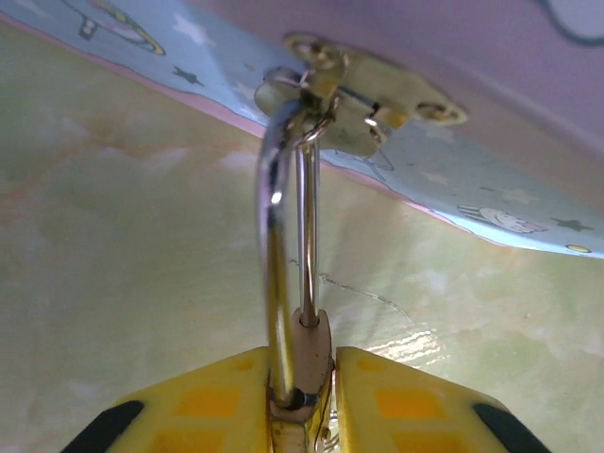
Input: What's the camera depth reading for the spot at pixel (357, 226), in inches? Reply in plain English.
Output: 4.3 in.
Input: Please tell me the depth of the padlock at (305, 363) as seen from the camera. (Unit: inches) Reply in plain English.
Output: About 3.0 in from the camera.
Input: Estimate the distance between the camera and the spot at pixel (108, 260). (Unit: inches) Reply in plain English.
Output: It's roughly 3.8 in from the lens.
Input: is the spot at pixel (232, 361) closer than 1 in to the camera
Return a boolean.
Output: False
Input: the spot at pixel (11, 246) or the spot at pixel (571, 383) nearer to camera
Reply in plain English.
Output: The spot at pixel (11, 246) is nearer the lens.
Input: How far off is the padlock at (305, 363) from the spot at pixel (11, 246), in inches? Reply in plain English.
Output: Just about 3.1 in.
Input: Please report the distance between the lens and the spot at pixel (159, 83). (Unit: inches) Reply in plain English.
Output: Roughly 3.7 in from the viewpoint.
